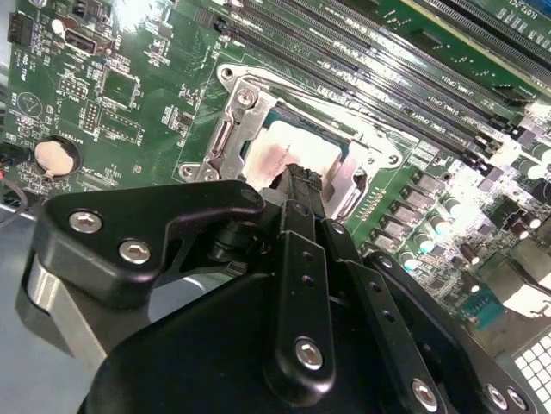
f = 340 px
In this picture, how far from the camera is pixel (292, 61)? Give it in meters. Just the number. 0.156
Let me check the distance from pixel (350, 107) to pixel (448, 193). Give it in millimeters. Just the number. 75
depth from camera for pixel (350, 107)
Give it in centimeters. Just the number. 16.5
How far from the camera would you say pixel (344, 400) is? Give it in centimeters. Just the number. 6.4
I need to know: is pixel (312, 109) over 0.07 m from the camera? yes
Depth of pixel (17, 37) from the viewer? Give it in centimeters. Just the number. 15.4
